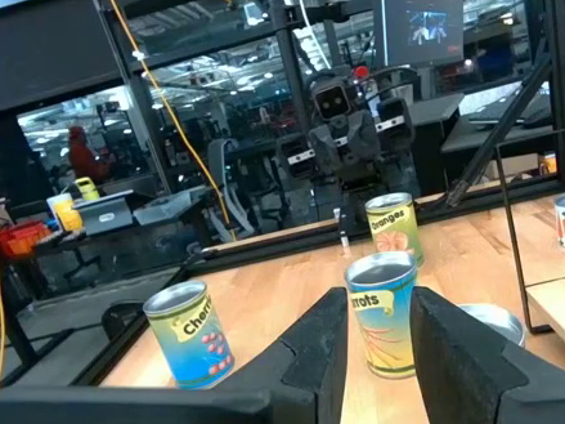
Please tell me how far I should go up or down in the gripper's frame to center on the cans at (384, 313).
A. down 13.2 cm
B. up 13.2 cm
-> A. down 13.2 cm
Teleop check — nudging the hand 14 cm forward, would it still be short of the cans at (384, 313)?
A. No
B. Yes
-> B. Yes
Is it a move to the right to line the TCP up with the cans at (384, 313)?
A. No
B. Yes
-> B. Yes
